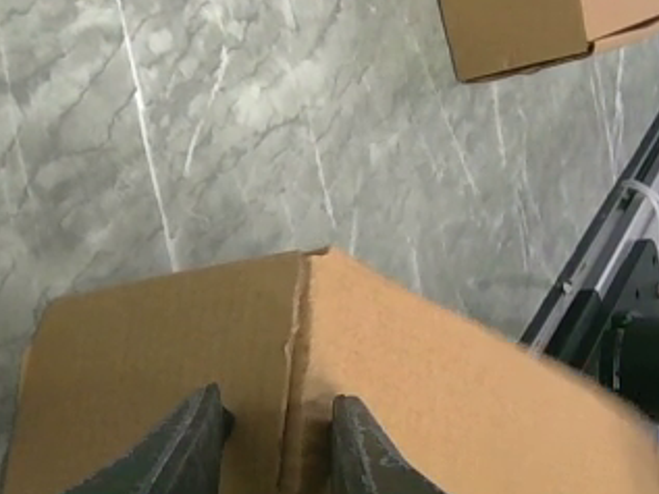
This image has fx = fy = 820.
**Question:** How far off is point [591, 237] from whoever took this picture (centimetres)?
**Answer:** About 48.7cm

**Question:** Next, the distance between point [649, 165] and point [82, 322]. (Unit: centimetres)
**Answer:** About 48.0cm

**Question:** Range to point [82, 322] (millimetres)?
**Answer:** About 189mm

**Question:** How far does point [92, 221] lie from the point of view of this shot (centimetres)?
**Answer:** About 22.1cm

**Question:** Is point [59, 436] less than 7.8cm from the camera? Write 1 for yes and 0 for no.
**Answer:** 0

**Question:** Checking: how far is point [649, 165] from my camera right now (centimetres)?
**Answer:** About 57.3cm

